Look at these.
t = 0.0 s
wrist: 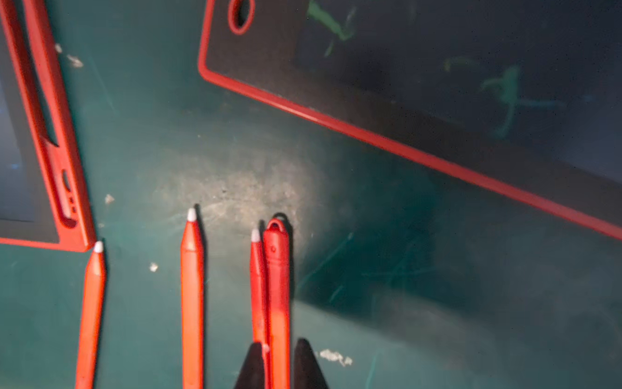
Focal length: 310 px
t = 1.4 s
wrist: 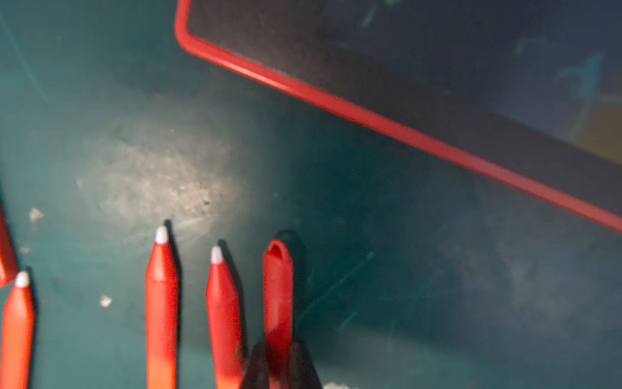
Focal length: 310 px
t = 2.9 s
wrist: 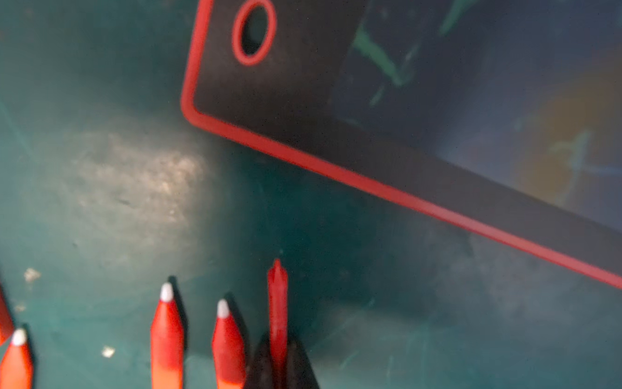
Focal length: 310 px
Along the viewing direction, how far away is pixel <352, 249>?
Looks like 8.4 cm.
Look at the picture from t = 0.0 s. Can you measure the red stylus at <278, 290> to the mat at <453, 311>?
Looks like 5.7 cm.
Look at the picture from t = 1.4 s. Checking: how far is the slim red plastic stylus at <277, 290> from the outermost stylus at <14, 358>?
Approximately 9.6 cm.
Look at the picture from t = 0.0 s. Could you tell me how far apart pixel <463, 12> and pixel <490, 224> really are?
About 5.4 cm, straight-line.
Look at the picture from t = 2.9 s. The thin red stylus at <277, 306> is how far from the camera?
The thin red stylus at <277, 306> sits about 8.7 cm away.
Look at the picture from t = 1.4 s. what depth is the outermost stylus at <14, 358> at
Depth: 9.7 cm.
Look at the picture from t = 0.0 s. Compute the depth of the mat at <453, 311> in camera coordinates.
That's 10.7 cm.
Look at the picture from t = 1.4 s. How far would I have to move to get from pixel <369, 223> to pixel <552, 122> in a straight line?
roughly 4.5 cm
